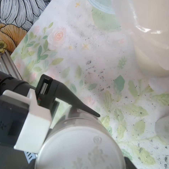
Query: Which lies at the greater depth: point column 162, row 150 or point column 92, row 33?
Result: point column 92, row 33
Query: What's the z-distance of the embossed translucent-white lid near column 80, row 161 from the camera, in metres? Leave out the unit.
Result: 0.078
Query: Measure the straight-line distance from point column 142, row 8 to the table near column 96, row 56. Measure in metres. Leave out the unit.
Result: 0.278
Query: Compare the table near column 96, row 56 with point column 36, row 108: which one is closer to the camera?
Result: point column 36, row 108
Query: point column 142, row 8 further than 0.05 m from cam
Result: yes
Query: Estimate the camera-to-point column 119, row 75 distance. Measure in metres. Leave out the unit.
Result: 0.356
